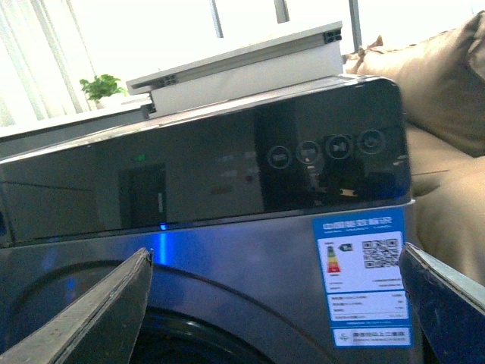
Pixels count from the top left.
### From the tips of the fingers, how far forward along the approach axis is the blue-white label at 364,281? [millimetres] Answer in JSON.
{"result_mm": 102}

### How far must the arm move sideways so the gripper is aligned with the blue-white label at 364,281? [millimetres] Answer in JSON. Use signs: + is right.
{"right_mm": 93}

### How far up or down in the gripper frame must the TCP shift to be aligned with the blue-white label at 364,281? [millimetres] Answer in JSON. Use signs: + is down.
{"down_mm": 125}

